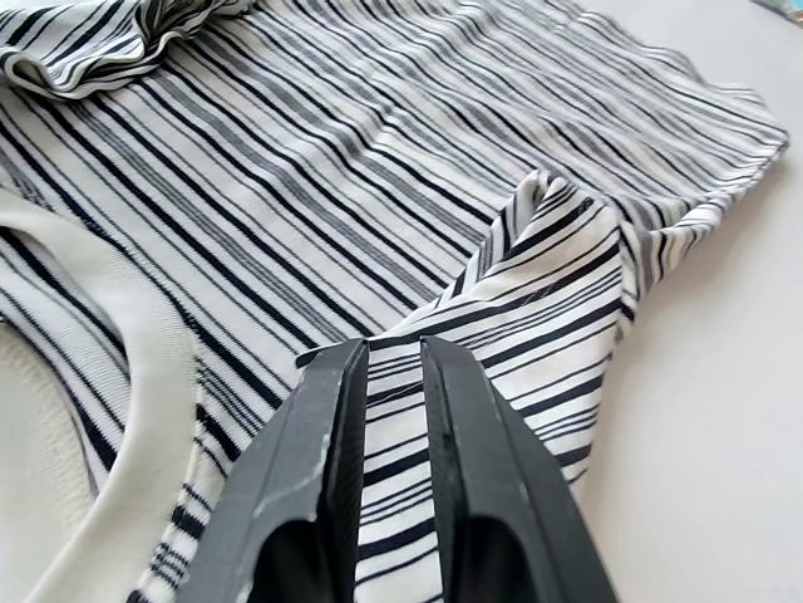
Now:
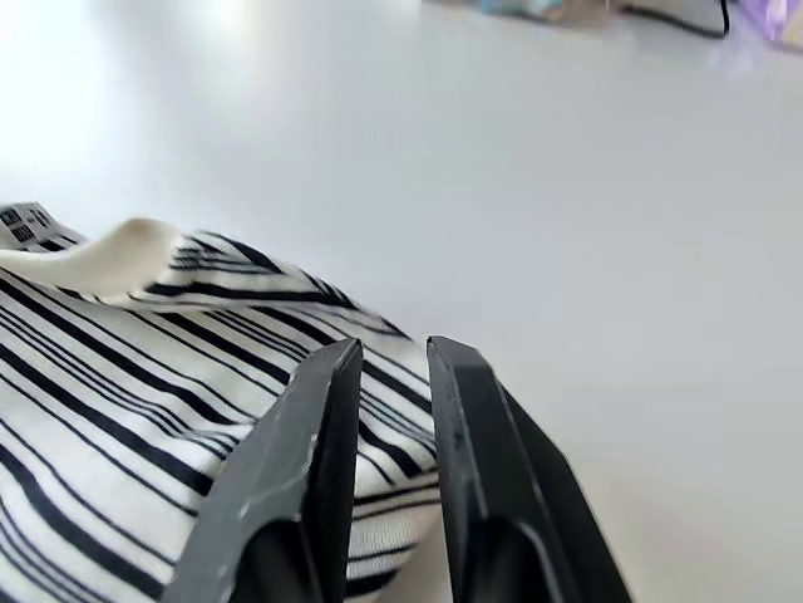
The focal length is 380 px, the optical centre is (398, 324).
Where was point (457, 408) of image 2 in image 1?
on the gripper
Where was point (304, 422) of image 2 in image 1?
on the gripper
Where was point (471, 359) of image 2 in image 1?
on the gripper
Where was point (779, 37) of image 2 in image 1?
out of view
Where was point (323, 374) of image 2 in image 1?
on the gripper
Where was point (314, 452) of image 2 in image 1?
on the gripper
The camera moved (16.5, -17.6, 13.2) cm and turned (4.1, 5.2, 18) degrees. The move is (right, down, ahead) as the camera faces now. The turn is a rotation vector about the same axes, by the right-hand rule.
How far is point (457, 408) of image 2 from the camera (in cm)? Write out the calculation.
Match in image 1: it moves with the camera, so can't triangulate
Estimated depth ≈ 6.8 cm
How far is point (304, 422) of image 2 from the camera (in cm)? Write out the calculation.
Match in image 1: it moves with the camera, so can't triangulate
Estimated depth ≈ 6.5 cm
